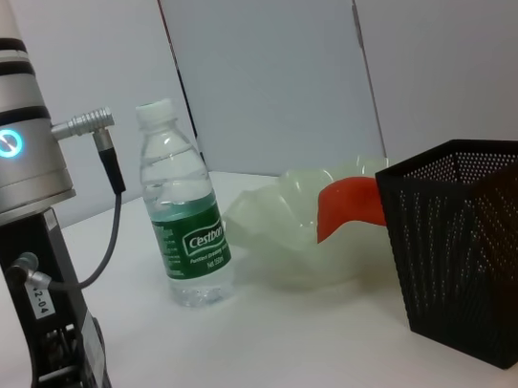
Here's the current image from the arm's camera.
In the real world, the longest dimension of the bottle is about 18 cm.
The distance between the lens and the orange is 47 cm.
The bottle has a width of 6 cm.
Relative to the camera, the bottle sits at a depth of 48 cm.
